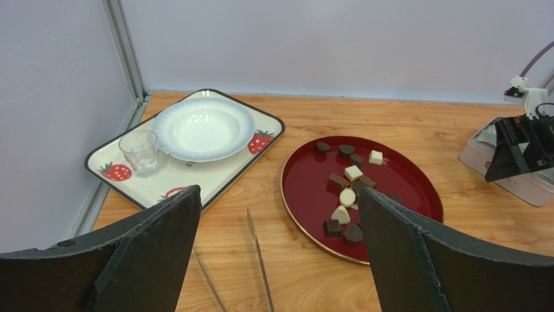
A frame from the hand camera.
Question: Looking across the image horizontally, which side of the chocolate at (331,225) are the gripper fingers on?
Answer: Left.

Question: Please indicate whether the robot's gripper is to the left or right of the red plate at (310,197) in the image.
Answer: Left.

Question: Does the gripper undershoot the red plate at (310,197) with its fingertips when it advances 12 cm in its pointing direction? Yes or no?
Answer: Yes.

